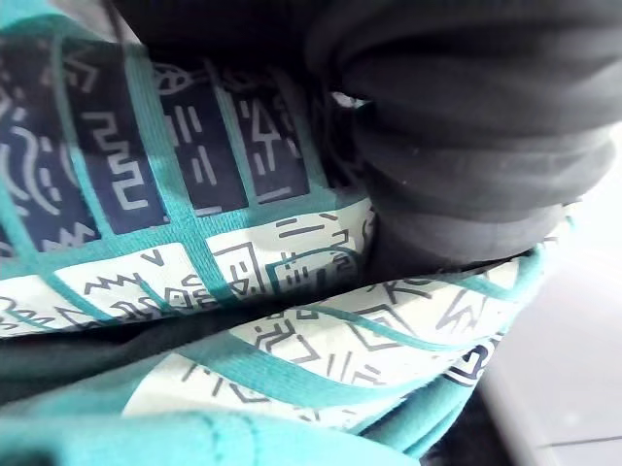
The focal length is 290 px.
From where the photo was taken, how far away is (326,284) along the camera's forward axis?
7.7 cm

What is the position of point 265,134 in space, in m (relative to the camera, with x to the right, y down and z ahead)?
(-0.011, -0.023, 0.062)

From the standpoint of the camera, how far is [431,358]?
62 millimetres

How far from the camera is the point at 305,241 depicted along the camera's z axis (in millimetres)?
66

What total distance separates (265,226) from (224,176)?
0.01 m

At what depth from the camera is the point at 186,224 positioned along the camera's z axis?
0.200 feet

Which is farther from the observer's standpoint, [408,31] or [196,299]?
[196,299]

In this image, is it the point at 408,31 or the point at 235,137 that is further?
the point at 235,137

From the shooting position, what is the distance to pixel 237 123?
6.1 centimetres

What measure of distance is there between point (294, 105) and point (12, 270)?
0.07 m

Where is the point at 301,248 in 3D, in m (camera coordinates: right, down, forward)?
(-0.004, 0.001, 0.066)

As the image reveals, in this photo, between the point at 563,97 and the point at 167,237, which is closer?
the point at 563,97

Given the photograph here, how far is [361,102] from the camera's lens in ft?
0.21

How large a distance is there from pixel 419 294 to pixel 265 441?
0.147 ft

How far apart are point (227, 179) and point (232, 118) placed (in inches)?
0.49

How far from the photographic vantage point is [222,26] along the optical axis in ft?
0.19

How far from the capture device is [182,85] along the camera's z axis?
0.195 feet

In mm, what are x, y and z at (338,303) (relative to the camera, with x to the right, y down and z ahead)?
(4, 13, 64)

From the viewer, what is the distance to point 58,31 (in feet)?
0.21

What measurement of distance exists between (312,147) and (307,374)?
0.05m

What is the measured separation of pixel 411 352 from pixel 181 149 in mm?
63
